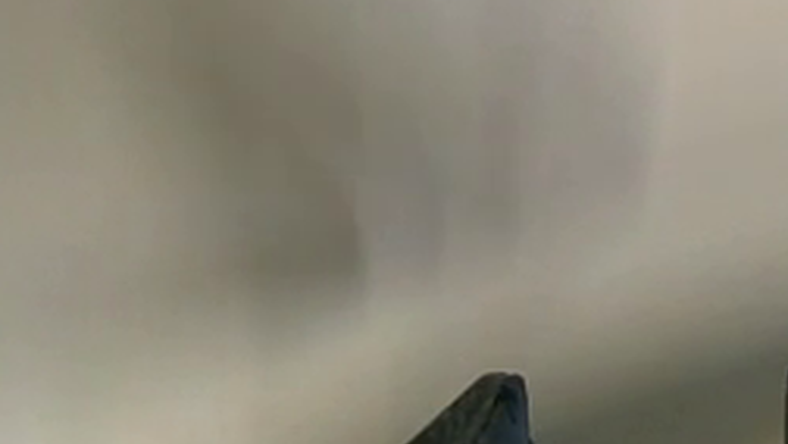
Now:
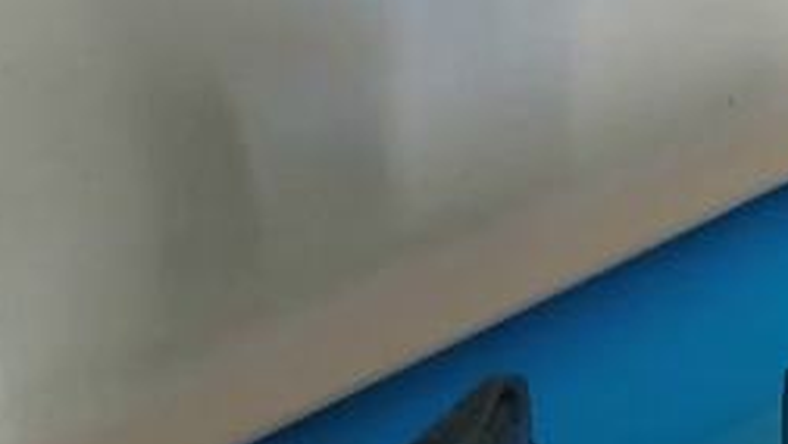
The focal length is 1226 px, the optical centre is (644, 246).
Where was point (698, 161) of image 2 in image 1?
out of view
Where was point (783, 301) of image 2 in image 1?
out of view
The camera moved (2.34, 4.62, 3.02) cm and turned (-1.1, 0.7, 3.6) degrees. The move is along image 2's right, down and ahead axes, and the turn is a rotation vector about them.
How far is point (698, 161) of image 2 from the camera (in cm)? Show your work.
Same point in image 1: out of view, so can't triangulate
Depth ≈ 20.6 cm
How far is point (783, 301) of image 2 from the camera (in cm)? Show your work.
Same point in image 1: out of view, so can't triangulate
Depth ≈ 19.1 cm
